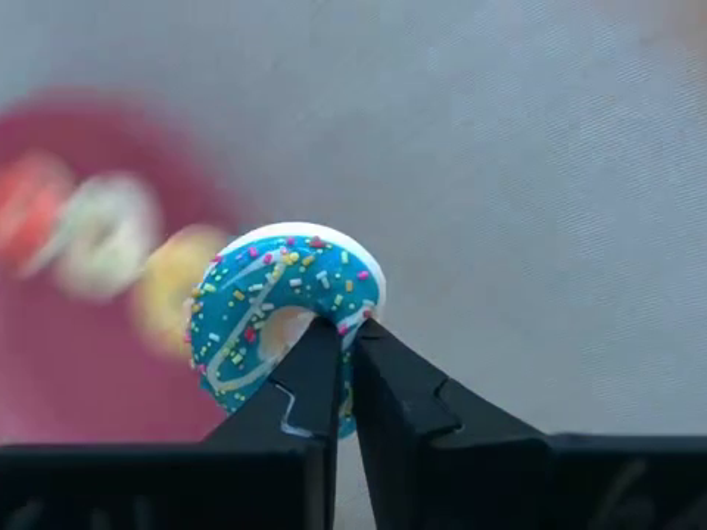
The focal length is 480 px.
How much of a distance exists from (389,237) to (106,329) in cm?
14.7

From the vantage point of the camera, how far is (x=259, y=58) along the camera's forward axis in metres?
0.193

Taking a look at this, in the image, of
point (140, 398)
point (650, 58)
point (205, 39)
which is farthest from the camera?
point (140, 398)

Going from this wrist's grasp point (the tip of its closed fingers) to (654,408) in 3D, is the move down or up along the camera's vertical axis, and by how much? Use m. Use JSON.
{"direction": "down", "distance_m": 0.031}

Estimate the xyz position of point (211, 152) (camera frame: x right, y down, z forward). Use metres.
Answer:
(-0.062, -0.049, 0.204)

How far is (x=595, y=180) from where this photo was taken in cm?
17.0

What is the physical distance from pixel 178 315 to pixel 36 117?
0.109 meters

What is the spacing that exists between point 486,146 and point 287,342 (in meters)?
0.111

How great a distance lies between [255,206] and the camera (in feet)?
0.662

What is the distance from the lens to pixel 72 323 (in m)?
0.232

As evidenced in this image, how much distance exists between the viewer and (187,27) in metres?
0.200

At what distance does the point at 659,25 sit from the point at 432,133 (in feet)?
0.248

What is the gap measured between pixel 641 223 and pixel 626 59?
0.175ft

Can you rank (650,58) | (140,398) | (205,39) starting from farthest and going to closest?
(140,398) → (205,39) → (650,58)

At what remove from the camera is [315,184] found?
194 mm

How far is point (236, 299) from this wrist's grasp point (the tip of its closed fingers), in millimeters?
29

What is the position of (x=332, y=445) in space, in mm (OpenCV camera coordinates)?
(-3, 23, 62)

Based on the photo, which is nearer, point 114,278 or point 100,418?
point 114,278

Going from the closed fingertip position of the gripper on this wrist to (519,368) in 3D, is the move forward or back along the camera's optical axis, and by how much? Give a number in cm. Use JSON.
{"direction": "forward", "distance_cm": 7.4}

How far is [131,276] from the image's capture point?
0.656 feet

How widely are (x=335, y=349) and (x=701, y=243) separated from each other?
14.1 cm

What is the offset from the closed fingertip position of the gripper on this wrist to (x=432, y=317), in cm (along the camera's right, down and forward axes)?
(3.0, 0.2, 7.9)

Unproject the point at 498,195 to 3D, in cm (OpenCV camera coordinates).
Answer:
(5.2, -2.5, 17.8)

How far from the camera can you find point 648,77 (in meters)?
0.162

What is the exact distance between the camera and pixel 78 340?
232 millimetres

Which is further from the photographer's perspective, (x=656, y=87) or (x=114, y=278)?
(x=114, y=278)
